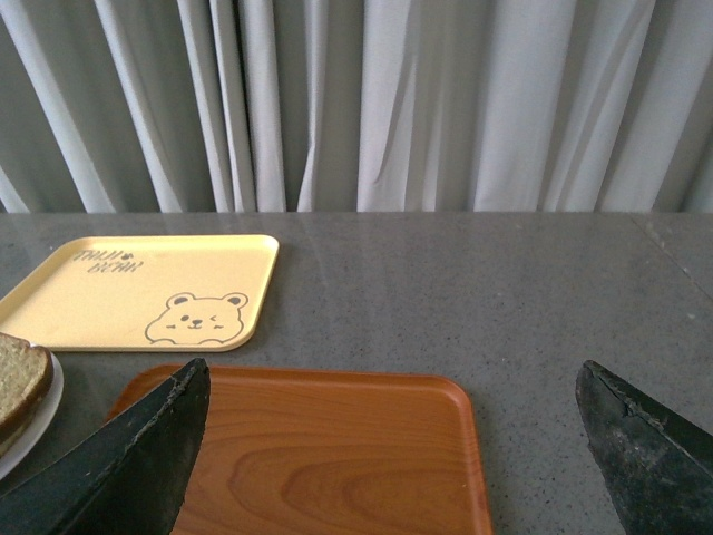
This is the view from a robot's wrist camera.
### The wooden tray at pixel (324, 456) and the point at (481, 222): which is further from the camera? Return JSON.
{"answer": "point at (481, 222)"}

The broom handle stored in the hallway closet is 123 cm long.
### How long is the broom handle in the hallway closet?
It is 123 cm long.

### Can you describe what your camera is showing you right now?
A dark grey speckled table holds a brown wood-grain tray, a yellow tray with a bear drawing and a partly visible plate with bread, with pale grey curtains behind and dark gripper fingers at the lower edges.

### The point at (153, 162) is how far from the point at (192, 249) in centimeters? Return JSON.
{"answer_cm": 16.0}

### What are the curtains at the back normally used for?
They are normally used to cover a window or opening for privacy and to block light.

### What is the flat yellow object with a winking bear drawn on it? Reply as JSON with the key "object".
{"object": "tray"}

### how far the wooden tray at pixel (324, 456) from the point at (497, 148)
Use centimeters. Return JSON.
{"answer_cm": 47.6}

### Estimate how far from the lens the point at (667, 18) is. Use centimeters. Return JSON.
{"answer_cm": 52.6}

